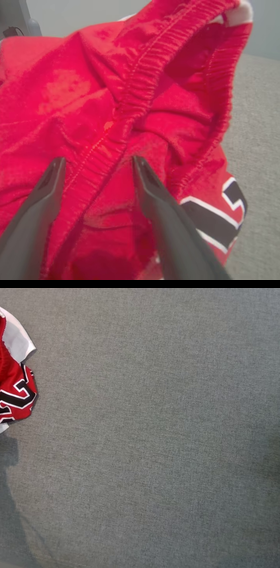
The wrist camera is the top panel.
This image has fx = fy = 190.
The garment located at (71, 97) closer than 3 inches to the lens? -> no
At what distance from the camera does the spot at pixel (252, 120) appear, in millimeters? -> The depth is 202 millimeters.
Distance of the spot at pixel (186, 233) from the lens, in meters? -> The depth is 0.066 meters.
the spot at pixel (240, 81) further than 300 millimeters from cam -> no
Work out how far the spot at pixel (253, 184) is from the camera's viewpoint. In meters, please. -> I'd say 0.161 meters.
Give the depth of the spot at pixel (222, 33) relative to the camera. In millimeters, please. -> Estimated at 121 millimeters.
